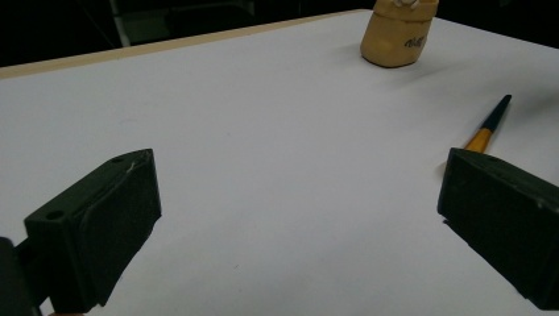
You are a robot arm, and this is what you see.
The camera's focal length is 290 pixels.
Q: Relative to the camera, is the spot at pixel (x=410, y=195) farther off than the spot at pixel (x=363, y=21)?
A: nope
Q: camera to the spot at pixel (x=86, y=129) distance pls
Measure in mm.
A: 254
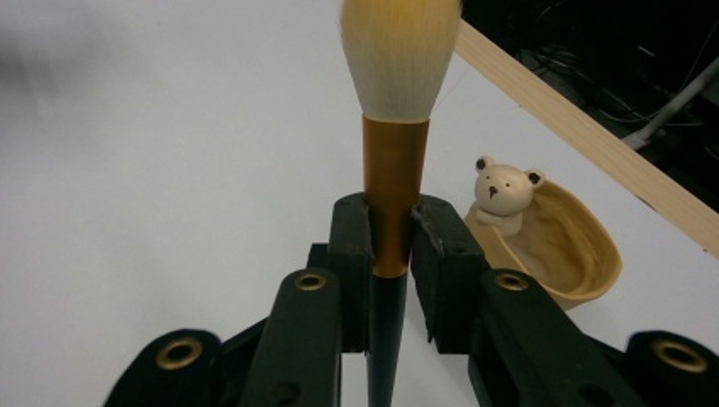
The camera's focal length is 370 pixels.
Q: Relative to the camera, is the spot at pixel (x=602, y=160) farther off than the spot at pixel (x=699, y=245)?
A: yep
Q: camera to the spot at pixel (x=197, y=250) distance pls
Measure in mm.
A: 241
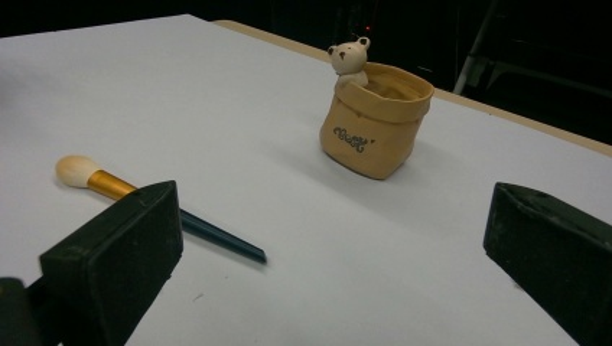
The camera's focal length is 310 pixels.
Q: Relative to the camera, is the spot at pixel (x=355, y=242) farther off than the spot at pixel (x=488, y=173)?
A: nope
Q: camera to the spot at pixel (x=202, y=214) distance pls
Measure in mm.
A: 227
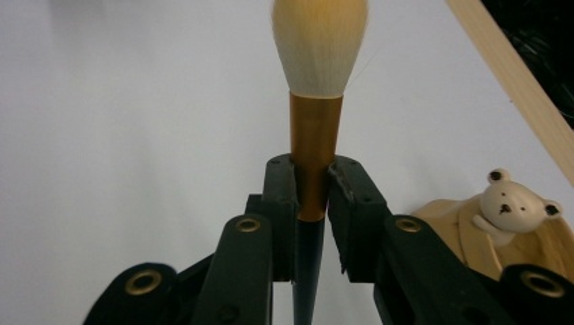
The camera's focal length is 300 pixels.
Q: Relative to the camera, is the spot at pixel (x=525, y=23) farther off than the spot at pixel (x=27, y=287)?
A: yep
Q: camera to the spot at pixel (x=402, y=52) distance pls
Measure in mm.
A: 329
